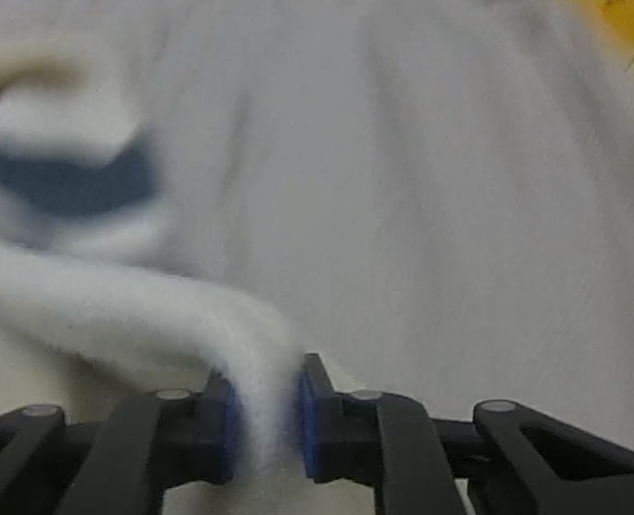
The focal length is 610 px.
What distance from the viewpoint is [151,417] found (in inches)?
3.51

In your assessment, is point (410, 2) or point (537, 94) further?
point (410, 2)

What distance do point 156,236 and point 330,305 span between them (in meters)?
0.110

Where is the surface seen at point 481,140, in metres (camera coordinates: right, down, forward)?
(0.128, -0.089, 0.458)

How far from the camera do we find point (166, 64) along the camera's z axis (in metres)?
0.520

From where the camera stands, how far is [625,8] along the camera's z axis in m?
0.631

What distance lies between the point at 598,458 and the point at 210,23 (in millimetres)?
588

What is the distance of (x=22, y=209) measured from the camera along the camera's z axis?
0.352 meters

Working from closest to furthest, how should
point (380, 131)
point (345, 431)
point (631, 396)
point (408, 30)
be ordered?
1. point (345, 431)
2. point (631, 396)
3. point (380, 131)
4. point (408, 30)

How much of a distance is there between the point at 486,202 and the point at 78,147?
0.290m

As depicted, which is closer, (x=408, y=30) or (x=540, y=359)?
(x=540, y=359)

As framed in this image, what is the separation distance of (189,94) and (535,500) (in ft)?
1.546

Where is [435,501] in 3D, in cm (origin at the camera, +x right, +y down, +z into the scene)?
(1.5, 2.9, 6.9)

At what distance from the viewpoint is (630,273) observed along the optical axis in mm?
359

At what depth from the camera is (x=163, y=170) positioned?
0.415 m

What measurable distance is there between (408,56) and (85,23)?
1.100ft

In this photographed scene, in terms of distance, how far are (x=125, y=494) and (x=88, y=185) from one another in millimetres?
353

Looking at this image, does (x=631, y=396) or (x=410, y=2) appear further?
(x=410, y=2)

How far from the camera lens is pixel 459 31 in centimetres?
57.9

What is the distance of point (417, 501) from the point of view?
68 millimetres

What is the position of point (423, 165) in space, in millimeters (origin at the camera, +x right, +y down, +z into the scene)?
(77, -66, 437)

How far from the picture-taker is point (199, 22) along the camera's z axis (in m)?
0.585

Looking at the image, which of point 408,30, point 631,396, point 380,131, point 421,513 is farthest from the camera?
point 408,30
